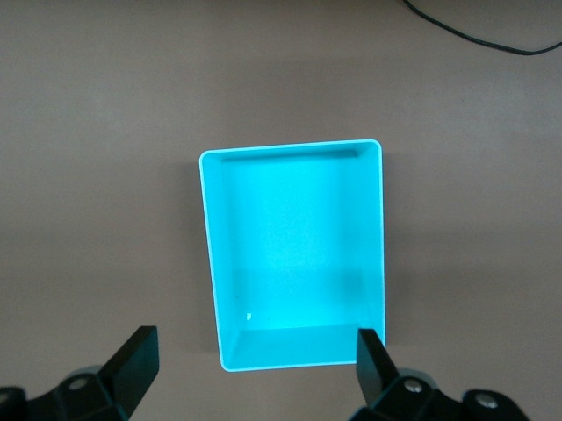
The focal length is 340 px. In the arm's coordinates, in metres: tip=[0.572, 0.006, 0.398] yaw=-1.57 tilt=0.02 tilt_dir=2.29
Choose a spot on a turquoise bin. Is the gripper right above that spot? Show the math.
Turquoise bin: at (293, 210)
Spot straight below the gripper: (277, 217)
Offset right in the image ≈ 0.027 m
Offset up in the image ≈ 0.011 m
Image right, in the arm's axes = (cos(yaw), sin(yaw)) = (cos(-1.57), sin(-1.57)) = (0.001, -1.000)
Image up, in the arm's axes = (-sin(yaw), cos(yaw)) = (1.000, 0.001)
Move = offset right × image right + offset up × image up = 0.027 × (0.001, -1.000) + 0.011 × (1.000, 0.001) = (0.011, -0.027) m
Goal = tip + move = (0.572, 0.006) + (0.011, -0.027) = (0.583, -0.021) m
Distance to move = √(0.011² + (-0.027)²) = 0.029 m
Lined up (within 0.02 m)? 0.029 ≥ 0.02, so no
